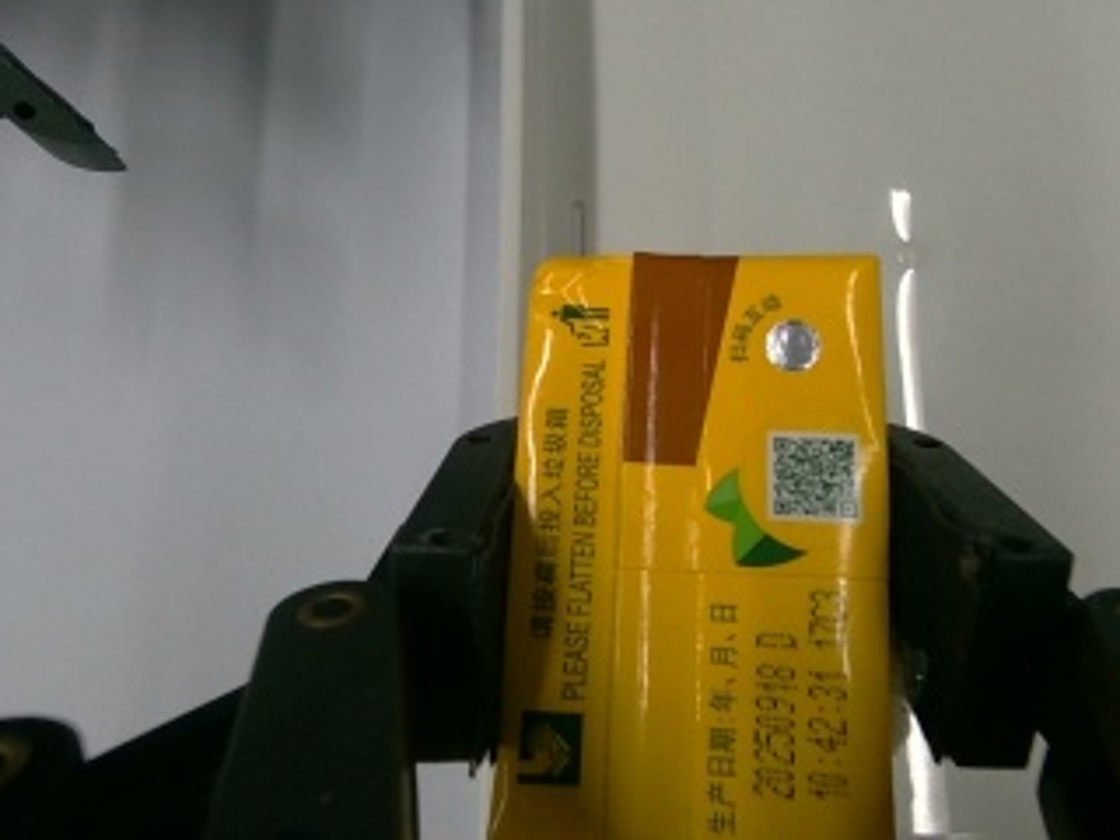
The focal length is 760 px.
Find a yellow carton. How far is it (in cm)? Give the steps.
Position in the image: (694, 719)
Opposite edges: (516, 547), (883, 547)
Size in the image = 883 - 516 = 367 px
Real size ≈ 4.1 cm
Distance = focal length · real size / size in the image = 760 · 4.1 / 367 = 8.5 cm
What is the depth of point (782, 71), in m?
0.22
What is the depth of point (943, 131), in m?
0.21
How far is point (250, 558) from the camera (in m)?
0.19
